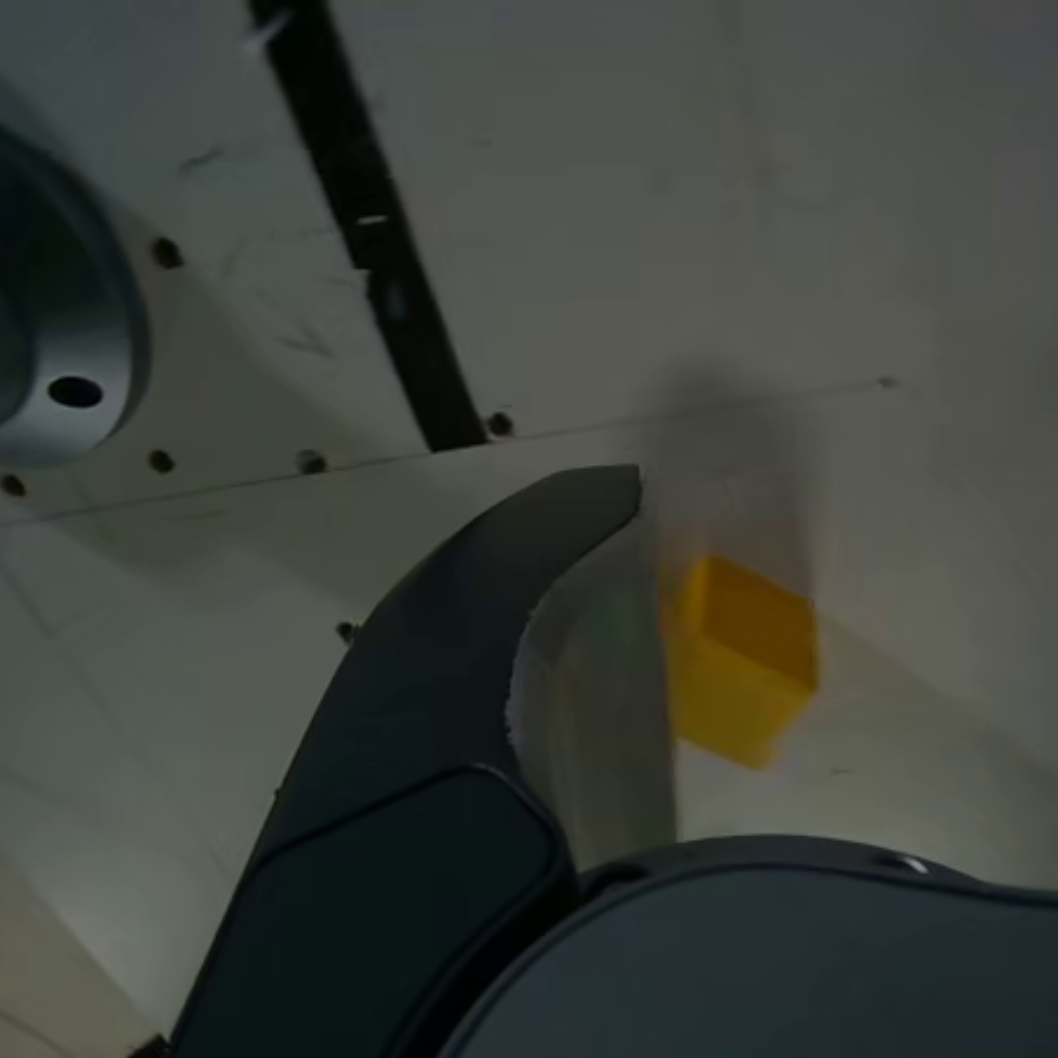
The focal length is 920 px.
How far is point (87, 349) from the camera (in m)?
0.258
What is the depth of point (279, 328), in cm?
26.3
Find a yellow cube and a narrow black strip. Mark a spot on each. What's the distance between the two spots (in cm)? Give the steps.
Yellow cube: at (743, 656), depth ≈ 25.6 cm
Narrow black strip: at (366, 223), depth ≈ 24.4 cm
Offset in the image plane ≈ 15.5 cm
Depth offset = 25.6 − 24.4 = 1.2 cm
Total distance = √(offset in the image plane² + depth offset²) = √(15.5² + 1.2²) = 15.5 cm
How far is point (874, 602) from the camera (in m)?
0.292
